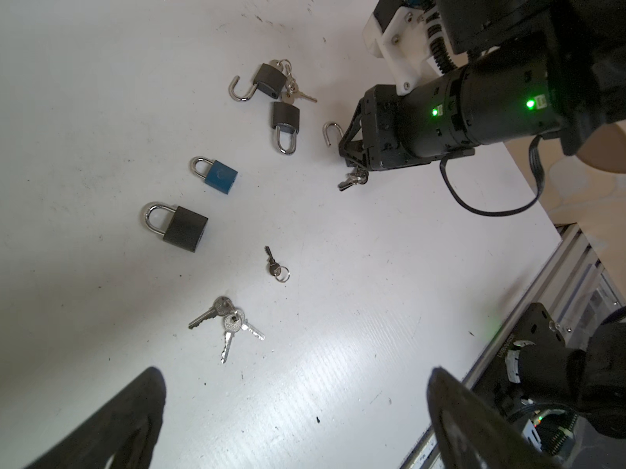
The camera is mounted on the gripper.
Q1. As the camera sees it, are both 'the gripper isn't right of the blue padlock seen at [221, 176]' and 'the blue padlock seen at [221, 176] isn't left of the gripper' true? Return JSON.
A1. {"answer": "no"}

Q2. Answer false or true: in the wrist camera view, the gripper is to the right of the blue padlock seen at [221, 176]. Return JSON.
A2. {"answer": "true"}

